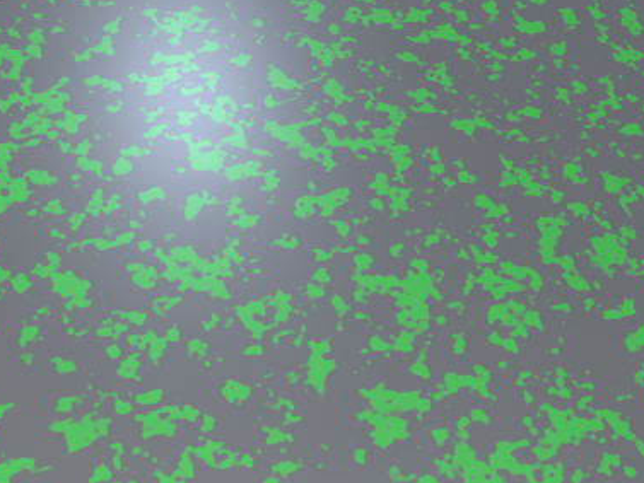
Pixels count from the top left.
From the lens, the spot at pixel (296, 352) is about 38.7 centimetres away.
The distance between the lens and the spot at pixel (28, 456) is 35.9 centimetres.
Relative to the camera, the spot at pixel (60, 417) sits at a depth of 36.8 centimetres.
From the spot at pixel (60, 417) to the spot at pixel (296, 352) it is 7.6 centimetres.
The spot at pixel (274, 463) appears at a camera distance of 36.2 centimetres.
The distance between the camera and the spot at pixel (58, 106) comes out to 44.7 centimetres.
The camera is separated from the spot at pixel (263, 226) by 41.9 centimetres.
